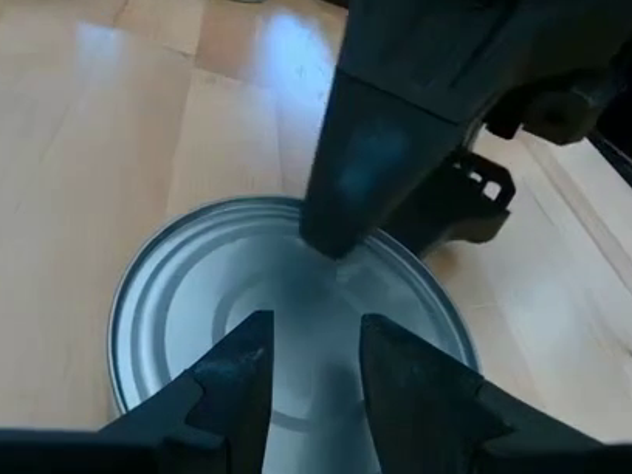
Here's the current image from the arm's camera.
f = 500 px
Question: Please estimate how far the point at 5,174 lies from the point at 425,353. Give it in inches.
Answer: 5.5in

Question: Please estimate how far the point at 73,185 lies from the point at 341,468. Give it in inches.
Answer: 4.8in

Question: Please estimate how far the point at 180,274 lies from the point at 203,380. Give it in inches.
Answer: 2.1in

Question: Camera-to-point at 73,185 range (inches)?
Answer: 6.3in

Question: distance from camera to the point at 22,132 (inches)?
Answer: 6.5in

